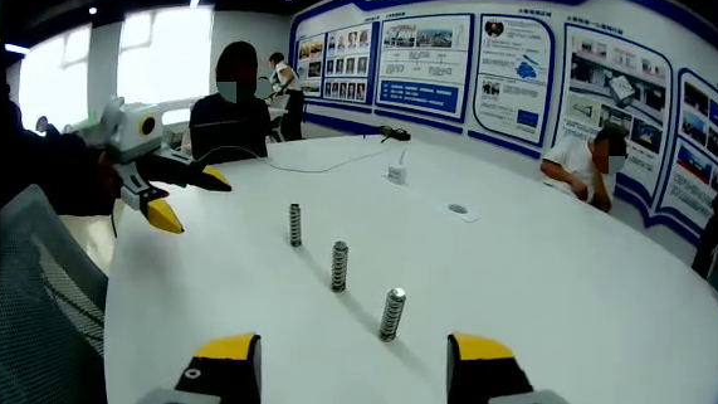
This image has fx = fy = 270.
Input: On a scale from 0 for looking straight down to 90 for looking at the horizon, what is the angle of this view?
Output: approx. 66 degrees
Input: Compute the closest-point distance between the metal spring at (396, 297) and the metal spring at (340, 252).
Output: approx. 6.8 centimeters
